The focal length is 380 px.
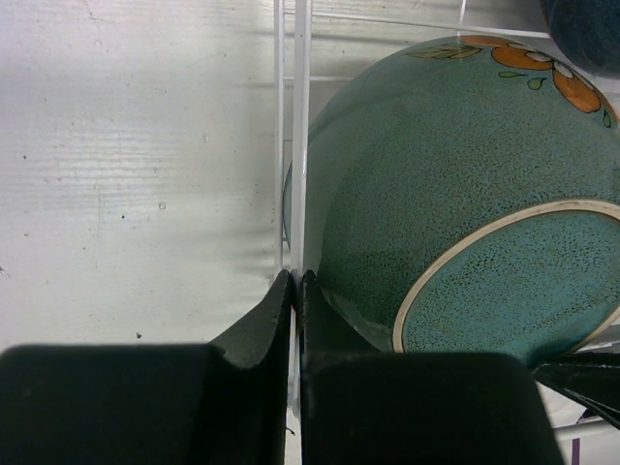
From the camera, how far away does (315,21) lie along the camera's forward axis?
19.6 centimetres

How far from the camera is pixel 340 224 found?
132mm

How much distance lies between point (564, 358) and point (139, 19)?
241 millimetres

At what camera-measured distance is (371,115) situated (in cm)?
13.3

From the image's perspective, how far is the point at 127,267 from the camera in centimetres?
23.0

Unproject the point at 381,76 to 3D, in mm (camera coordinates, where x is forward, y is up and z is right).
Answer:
(142, 60, 24)

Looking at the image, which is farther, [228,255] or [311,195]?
[228,255]

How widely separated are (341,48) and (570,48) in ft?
0.371

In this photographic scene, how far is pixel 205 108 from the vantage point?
0.202 m

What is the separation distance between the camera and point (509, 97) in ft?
0.397

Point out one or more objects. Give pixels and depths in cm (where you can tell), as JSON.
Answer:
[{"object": "teal bowl", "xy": [436, 194], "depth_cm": 11.8}, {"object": "rack", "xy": [302, 145]}]

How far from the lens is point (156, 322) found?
0.250 metres

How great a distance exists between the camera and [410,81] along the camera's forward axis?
13.3cm

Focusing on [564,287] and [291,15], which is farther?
[291,15]

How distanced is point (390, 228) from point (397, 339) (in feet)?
0.131

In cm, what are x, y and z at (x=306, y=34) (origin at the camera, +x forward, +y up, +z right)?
(19.7, 10.5, -0.5)

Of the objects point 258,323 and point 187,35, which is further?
point 187,35
